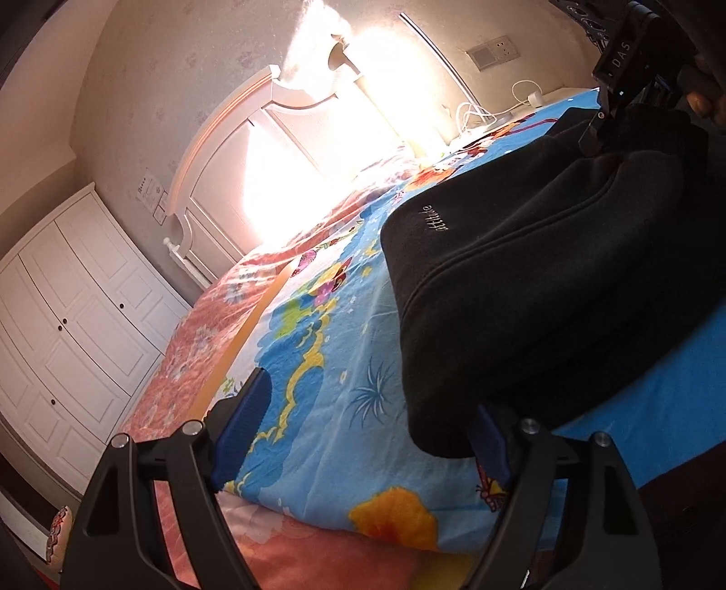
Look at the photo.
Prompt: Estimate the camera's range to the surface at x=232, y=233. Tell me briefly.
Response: Its depth is about 127.1 centimeters.

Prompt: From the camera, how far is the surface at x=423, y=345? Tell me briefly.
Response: I'd estimate 10.5 centimeters.

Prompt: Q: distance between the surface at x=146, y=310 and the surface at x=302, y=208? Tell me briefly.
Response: That's roughly 141.6 centimeters.

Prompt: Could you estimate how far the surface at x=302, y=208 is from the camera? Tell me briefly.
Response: It's 109.8 centimeters away.

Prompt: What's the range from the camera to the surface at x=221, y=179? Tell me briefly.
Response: Around 107.9 centimeters.

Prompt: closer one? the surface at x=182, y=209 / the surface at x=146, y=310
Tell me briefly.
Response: Closer: the surface at x=182, y=209

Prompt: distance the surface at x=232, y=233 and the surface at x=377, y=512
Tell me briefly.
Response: Roughly 139.9 centimeters.

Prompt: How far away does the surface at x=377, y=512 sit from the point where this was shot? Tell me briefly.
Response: Somewhere near 11.5 centimeters.

